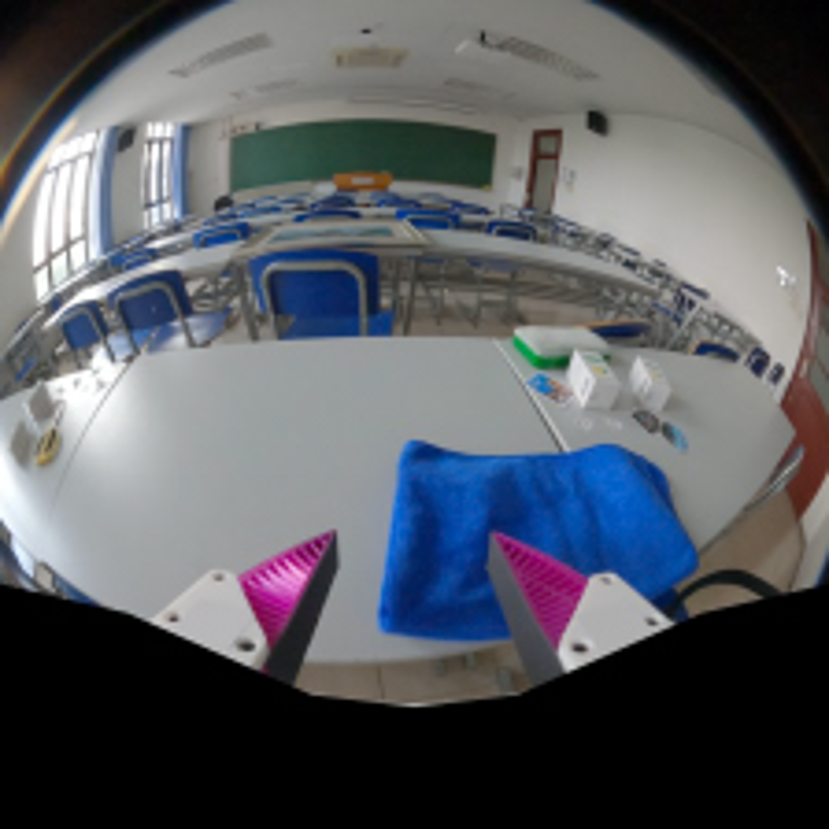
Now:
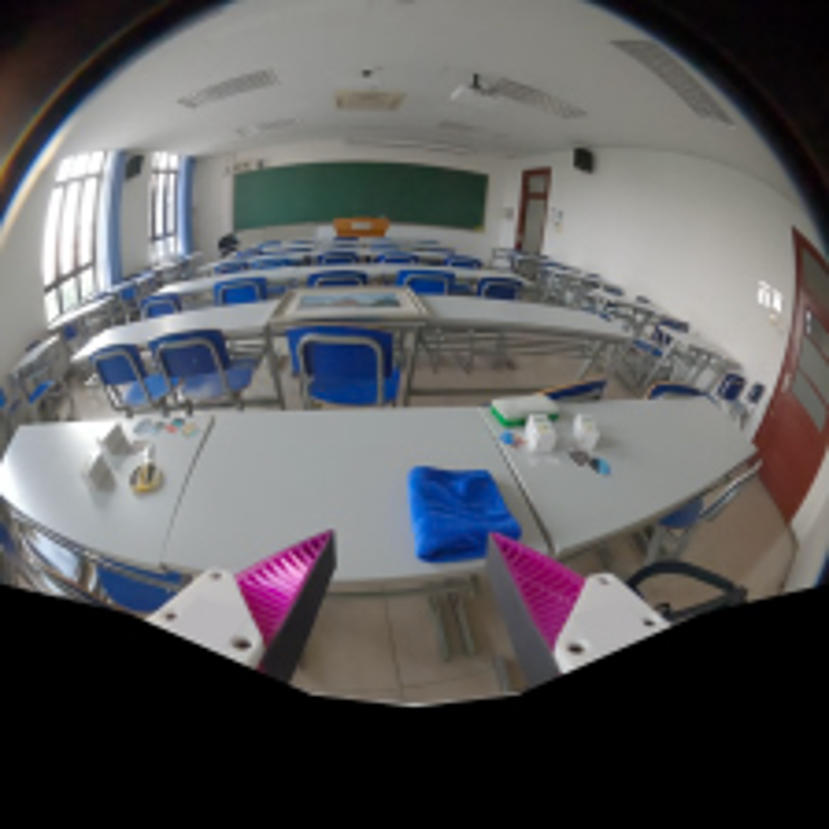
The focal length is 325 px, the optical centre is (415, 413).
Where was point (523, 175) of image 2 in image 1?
[533, 135]
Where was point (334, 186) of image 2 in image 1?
[335, 144]
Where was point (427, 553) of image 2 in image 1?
[385, 621]
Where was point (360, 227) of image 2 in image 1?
[361, 182]
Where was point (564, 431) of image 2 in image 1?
[621, 380]
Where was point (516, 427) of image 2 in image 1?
[553, 369]
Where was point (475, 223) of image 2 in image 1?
[483, 182]
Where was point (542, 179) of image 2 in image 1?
[553, 140]
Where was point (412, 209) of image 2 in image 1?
[417, 165]
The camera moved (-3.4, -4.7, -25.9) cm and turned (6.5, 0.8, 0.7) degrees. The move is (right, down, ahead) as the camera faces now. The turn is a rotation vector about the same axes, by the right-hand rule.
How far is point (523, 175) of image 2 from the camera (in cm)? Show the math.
Same point in image 1: (533, 135)
Lens distortion: too large to triangulate
Depth by eye ≈ 523.9 cm
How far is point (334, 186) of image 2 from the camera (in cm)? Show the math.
Same point in image 1: (335, 144)
Lens distortion: too large to triangulate
Depth by eye ≈ 535.4 cm
